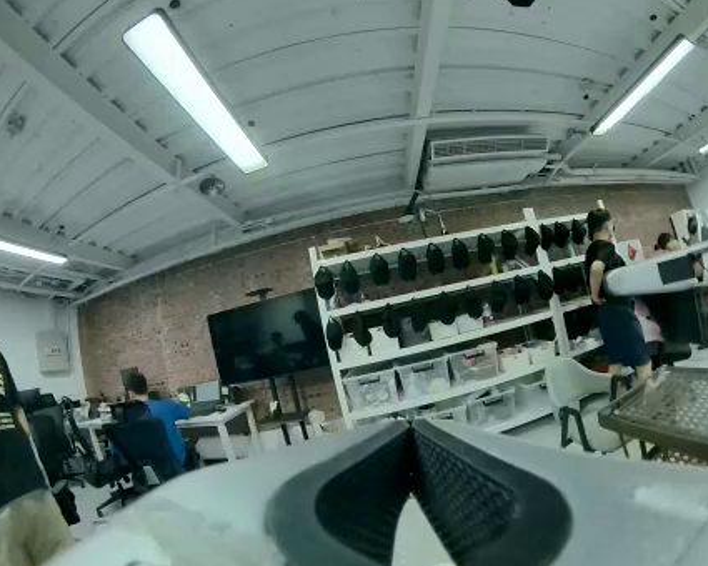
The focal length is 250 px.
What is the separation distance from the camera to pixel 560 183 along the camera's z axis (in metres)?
2.220

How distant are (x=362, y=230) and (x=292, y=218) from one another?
76.3cm

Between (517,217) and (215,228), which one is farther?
(215,228)

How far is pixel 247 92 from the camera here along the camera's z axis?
1382mm

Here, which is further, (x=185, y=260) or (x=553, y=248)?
(x=185, y=260)

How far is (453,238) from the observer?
1860mm

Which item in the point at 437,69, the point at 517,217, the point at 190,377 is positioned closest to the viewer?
the point at 437,69

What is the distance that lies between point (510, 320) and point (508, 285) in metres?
0.303

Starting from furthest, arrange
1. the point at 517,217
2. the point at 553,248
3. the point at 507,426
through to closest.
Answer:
the point at 517,217 > the point at 553,248 > the point at 507,426

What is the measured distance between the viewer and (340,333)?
6.162 ft

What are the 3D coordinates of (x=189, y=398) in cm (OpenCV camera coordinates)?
(-187.7, 124.9, 248.5)

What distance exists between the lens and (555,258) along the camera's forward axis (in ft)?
6.082

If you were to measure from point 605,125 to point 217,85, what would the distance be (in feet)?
9.452

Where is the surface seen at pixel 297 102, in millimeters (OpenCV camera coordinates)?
(-429, -1241, 1551)

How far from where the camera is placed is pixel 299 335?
2152mm

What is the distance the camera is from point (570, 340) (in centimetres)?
165.1

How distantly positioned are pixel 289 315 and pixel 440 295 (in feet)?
4.234

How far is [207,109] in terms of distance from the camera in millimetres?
1081

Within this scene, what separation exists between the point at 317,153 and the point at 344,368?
1846 millimetres

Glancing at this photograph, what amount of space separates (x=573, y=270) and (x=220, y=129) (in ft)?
9.043

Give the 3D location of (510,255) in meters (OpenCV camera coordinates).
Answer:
(1.264, -0.237, 1.787)

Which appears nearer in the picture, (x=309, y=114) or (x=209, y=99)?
(x=209, y=99)

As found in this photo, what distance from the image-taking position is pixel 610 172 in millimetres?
1923
